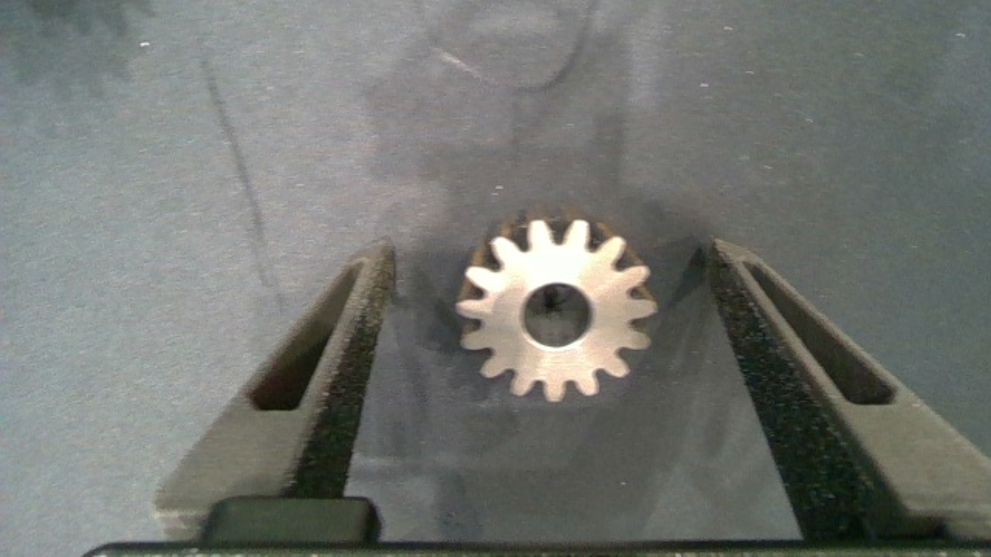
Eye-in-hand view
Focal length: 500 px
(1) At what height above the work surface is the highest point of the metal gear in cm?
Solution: It reaches 2.4cm.
